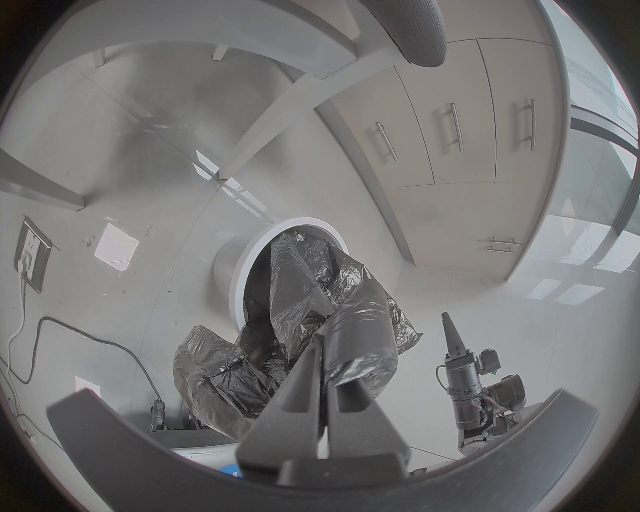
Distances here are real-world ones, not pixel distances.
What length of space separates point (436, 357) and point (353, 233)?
930 mm

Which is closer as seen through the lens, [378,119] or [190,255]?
[190,255]

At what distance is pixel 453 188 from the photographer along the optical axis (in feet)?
1.711

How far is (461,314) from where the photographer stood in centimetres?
87.8

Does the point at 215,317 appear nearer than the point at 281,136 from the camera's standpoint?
Yes

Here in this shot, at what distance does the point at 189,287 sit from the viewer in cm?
33.4

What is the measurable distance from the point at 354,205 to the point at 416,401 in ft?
3.965

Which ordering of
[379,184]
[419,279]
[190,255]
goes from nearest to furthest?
[190,255], [379,184], [419,279]

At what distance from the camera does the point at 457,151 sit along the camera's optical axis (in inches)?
15.57

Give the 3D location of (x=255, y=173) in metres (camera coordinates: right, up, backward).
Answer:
(-0.174, 0.223, -0.420)

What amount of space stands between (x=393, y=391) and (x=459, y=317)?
63.9cm

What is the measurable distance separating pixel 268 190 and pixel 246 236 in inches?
5.73

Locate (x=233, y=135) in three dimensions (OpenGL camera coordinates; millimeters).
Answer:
(-222, 310, -359)

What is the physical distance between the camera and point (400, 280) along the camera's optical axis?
1255mm

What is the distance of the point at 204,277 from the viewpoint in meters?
0.359

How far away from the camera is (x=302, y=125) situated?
0.504 m

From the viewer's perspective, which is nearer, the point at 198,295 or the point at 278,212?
the point at 198,295

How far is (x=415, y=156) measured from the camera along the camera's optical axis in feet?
1.619

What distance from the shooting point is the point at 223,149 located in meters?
0.350

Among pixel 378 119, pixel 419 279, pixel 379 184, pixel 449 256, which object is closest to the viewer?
pixel 378 119

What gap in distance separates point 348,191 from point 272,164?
0.376 m

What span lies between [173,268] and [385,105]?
69.7 centimetres

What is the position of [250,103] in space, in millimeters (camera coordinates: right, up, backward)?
(-196, 435, -367)
